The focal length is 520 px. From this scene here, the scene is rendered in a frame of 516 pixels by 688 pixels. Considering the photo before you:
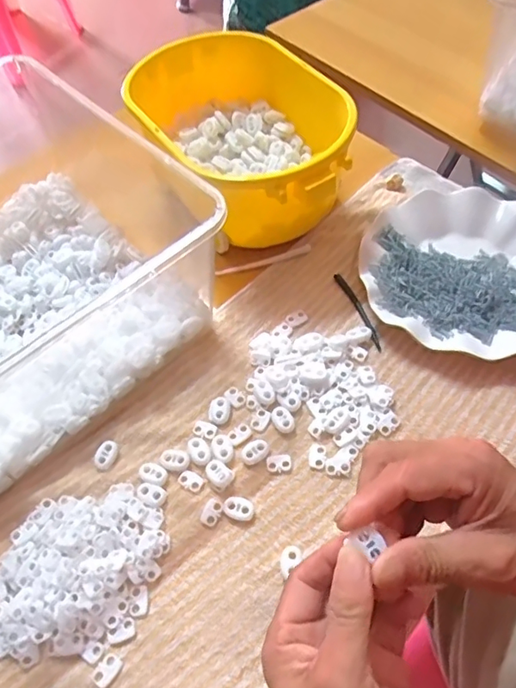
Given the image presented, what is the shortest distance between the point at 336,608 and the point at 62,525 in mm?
213

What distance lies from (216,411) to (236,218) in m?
0.164

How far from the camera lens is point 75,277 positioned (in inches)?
19.32

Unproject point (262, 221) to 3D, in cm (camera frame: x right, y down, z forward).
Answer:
(0.4, -10.6, 45.6)

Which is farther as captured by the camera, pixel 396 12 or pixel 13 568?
pixel 396 12

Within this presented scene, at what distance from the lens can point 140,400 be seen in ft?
1.418

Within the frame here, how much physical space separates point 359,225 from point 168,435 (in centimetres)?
27.7

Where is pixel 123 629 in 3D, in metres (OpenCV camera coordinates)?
(-0.087, 0.185, 0.341)

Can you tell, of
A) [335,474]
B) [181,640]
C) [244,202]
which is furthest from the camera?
[244,202]

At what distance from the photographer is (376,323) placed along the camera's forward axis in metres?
0.441

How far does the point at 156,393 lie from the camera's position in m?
0.441

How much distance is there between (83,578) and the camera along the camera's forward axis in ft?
1.154

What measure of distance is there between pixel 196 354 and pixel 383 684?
26.8 cm

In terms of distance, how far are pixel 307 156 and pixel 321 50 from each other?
0.853 ft

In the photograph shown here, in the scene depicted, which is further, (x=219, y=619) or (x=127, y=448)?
(x=127, y=448)

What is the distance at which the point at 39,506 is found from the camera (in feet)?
1.264

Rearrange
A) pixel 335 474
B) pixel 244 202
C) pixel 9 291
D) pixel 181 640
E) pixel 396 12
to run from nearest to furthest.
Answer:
1. pixel 181 640
2. pixel 335 474
3. pixel 244 202
4. pixel 9 291
5. pixel 396 12

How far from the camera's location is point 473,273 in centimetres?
46.2

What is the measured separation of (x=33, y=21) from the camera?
71.32 inches

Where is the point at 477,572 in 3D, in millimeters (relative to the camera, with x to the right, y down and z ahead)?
(112, 116, 266)

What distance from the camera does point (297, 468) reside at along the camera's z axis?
1.290 feet

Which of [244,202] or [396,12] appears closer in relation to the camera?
[244,202]

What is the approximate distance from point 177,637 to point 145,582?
0.132 feet
